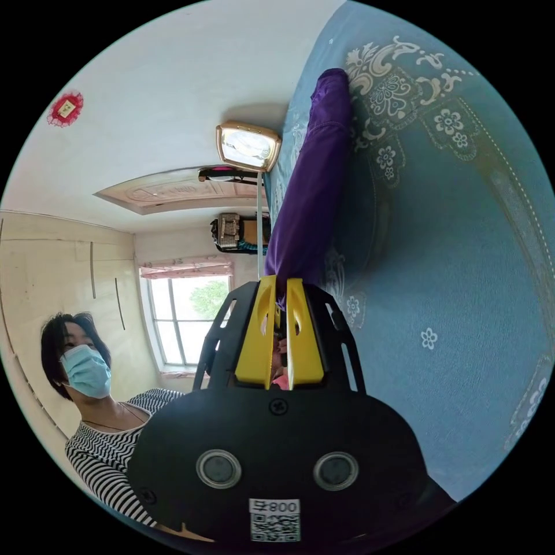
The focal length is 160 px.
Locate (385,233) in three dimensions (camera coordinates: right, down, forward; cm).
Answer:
(14.4, -6.3, 18.6)

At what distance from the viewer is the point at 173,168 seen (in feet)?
3.30

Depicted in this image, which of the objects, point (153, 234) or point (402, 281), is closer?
point (402, 281)

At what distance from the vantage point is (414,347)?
0.473 ft

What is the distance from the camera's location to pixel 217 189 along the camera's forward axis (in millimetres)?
1693

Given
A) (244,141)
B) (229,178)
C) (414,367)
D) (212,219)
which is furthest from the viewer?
(212,219)

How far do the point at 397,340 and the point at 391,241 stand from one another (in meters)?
0.13

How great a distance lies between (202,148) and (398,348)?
1394 mm

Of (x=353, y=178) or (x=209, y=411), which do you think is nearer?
(x=209, y=411)

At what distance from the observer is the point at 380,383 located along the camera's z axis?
0.630 feet

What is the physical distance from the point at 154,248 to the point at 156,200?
1.69 meters

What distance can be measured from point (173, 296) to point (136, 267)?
1.15 m

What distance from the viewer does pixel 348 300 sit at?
0.29m

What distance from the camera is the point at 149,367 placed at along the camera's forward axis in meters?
3.10

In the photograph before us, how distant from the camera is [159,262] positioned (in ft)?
9.94

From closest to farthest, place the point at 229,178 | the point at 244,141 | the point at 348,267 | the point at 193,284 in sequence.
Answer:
the point at 348,267, the point at 244,141, the point at 229,178, the point at 193,284

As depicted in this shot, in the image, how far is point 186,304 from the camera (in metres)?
3.52

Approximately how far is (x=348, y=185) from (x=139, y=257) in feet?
14.10

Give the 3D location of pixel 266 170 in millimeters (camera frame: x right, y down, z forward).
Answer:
(-99, -799, 1025)

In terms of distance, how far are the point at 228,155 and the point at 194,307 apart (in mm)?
3519

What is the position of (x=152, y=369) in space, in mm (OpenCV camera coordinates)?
(-3486, 2442, 3194)

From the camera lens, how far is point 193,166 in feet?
3.46

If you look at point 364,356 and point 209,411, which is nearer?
point 209,411
